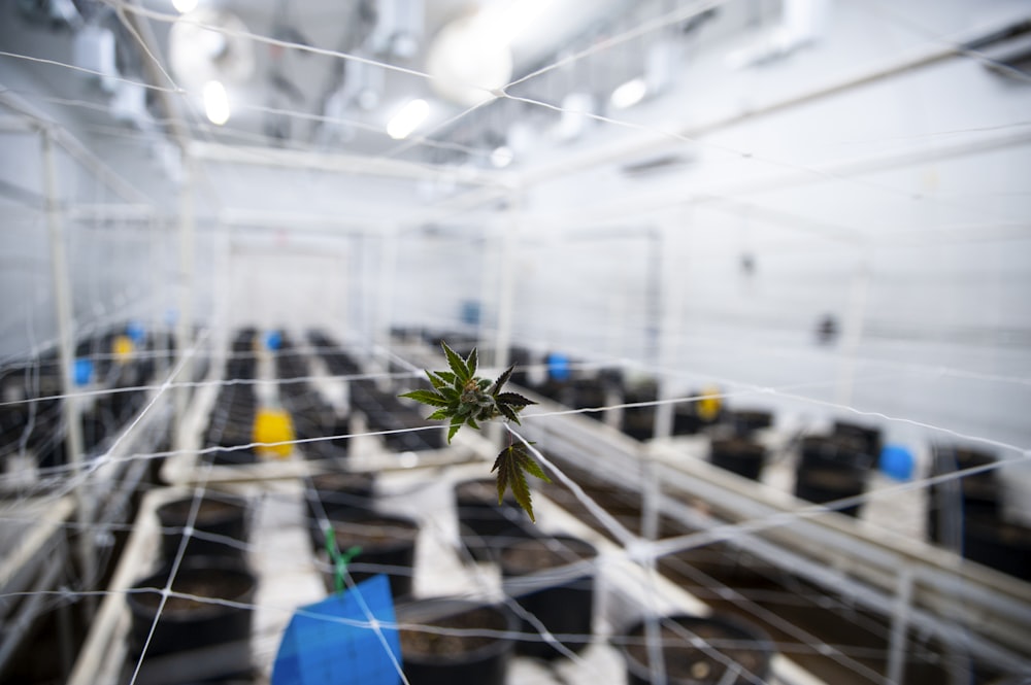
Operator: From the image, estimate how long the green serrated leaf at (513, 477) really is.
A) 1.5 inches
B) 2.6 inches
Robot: B)
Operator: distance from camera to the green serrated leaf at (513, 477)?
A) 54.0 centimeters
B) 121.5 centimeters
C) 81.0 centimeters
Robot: A)
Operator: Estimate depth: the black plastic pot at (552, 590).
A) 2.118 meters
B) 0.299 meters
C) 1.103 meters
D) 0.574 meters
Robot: C)
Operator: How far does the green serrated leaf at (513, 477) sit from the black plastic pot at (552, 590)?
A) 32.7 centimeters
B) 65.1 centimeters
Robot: B)
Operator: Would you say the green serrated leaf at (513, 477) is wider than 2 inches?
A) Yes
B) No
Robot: B)
